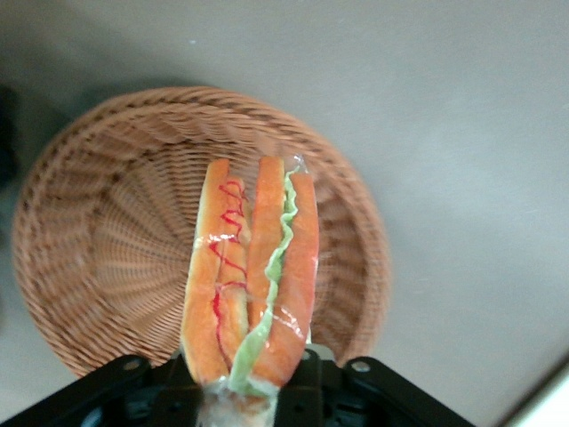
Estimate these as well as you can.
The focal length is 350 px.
Operator: I'd like the distance from the camera to the basket at pixel 98,258.
Robot: 31.2 cm.
Operator: Do you see a sandwich anywhere?
Robot: Yes.
Operator: Tell me the distance between the spot at pixel 321,97 and the spot at pixel 510,180.
Robot: 17.7 cm.
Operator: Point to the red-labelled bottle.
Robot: Not in frame.
Operator: Tell me the distance from the viewpoint to the spot at pixel 350,24.
Robot: 26.0 cm.
